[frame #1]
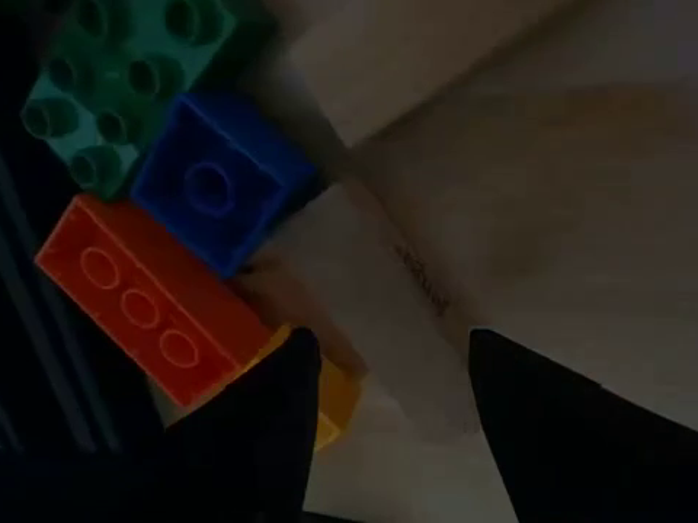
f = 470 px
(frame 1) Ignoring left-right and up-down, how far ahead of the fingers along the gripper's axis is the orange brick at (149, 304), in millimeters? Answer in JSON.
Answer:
{"estimate_mm": 25}
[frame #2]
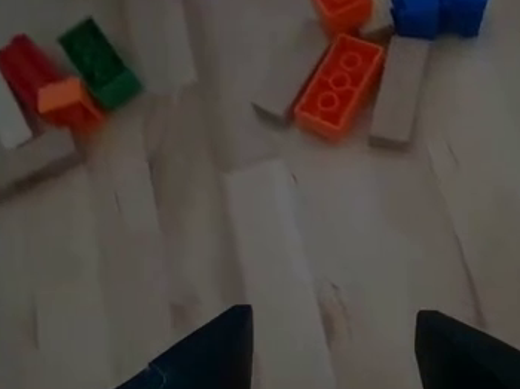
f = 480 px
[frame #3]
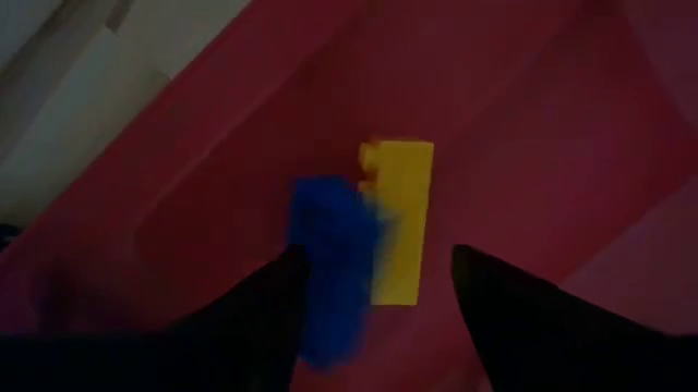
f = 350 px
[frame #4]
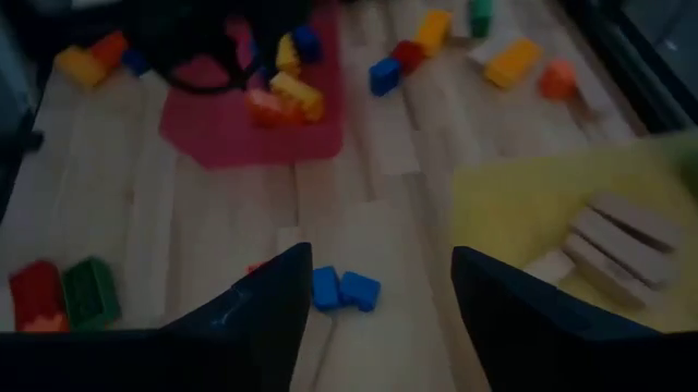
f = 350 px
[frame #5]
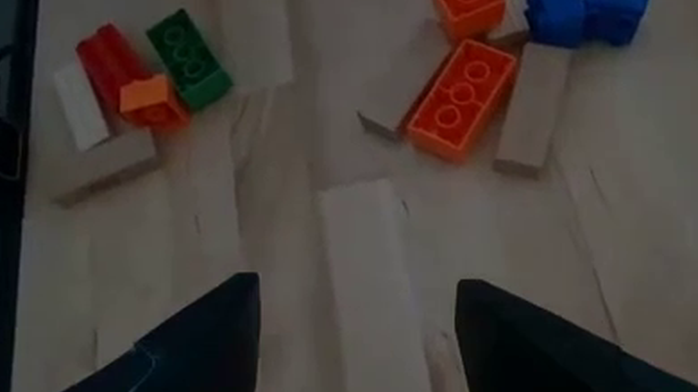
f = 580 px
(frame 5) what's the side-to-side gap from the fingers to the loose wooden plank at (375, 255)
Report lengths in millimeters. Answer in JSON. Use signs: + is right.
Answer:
{"right_mm": 25}
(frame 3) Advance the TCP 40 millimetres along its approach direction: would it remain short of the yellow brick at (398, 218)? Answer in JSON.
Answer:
{"estimate": false}
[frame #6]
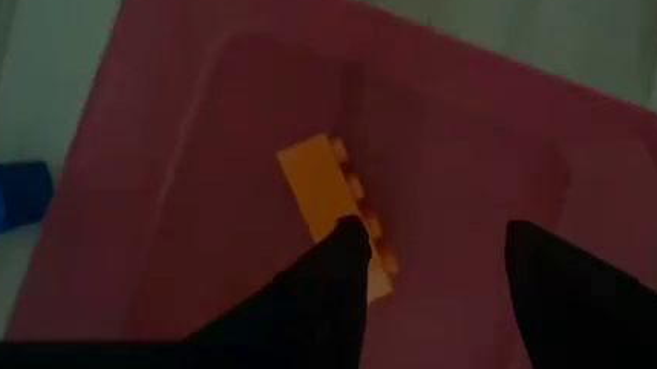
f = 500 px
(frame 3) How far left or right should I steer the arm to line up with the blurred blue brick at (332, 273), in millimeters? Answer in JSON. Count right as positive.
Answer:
{"right_mm": -16}
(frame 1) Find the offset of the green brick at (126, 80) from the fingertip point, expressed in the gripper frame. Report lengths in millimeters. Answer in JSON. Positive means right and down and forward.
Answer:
{"right_mm": -62, "down_mm": -59, "forward_mm": 17}
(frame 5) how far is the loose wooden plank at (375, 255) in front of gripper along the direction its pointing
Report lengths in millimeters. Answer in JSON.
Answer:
{"estimate_mm": 192}
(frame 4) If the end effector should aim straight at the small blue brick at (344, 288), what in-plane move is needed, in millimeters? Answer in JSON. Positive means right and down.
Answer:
{"right_mm": -18, "down_mm": 121}
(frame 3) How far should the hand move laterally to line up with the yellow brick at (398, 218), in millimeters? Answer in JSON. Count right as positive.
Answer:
{"right_mm": 7}
